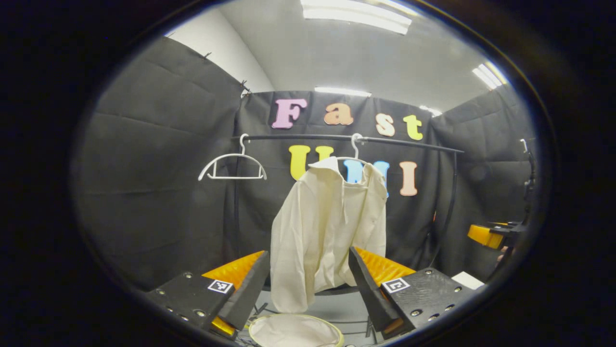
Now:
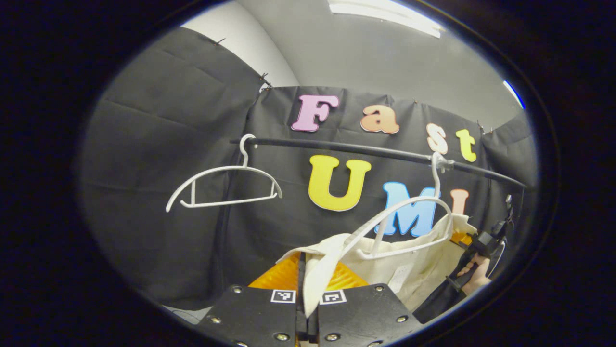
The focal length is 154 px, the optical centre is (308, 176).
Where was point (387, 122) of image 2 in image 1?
[344, 116]
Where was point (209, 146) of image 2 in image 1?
[207, 147]
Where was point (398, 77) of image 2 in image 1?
[363, 70]
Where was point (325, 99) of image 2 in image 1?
[296, 102]
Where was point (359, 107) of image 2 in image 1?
[323, 106]
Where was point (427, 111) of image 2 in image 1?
[377, 104]
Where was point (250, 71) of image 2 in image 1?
[233, 80]
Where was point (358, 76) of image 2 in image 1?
[326, 71]
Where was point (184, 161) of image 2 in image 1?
[190, 161]
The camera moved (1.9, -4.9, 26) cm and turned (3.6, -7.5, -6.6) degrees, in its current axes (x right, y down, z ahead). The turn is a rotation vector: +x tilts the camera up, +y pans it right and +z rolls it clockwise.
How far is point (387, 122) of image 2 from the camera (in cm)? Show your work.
In image 1: (344, 116)
Lens distortion: too large to triangulate
Depth by eye ~ 72.8 cm
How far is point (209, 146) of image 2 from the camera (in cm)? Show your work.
In image 1: (207, 147)
Lens distortion: too large to triangulate
Depth by eye ~ 77.9 cm
